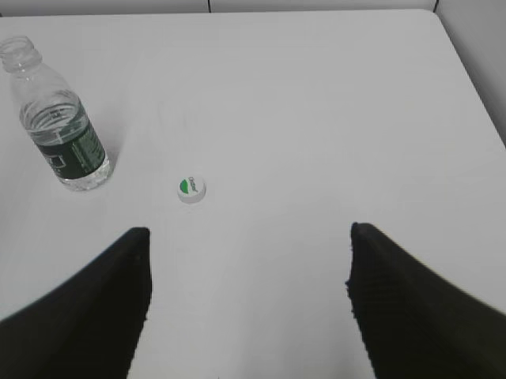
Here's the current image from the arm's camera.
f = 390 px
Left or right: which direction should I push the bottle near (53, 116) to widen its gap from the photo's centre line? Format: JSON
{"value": "left"}

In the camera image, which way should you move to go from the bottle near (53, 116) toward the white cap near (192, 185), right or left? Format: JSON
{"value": "right"}

